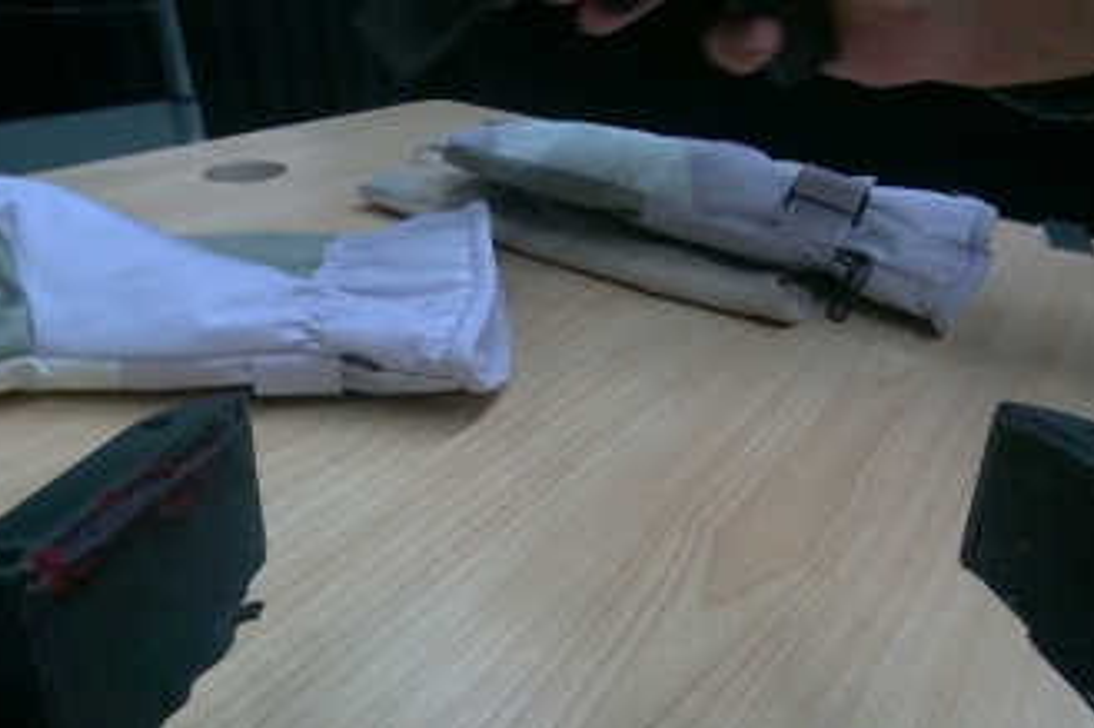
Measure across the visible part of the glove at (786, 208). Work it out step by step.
Real size ≈ 21.0 cm
Endpoints: (523, 120), (983, 274)
Size in the image = √((983 − 523)² + (274 − 120)²) = 485 px
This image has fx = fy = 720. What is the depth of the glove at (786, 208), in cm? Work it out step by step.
Depth = focal length × real size / size in the image = 720 × 21.0 / 485 = 31.2 cm
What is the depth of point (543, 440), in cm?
22.2
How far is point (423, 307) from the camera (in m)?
0.232
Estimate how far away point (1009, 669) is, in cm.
15.7
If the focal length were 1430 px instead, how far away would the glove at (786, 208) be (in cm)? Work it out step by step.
Depth = focal length × real size / size in the image = 1430 × 21.0 / 485 = 61.9 cm
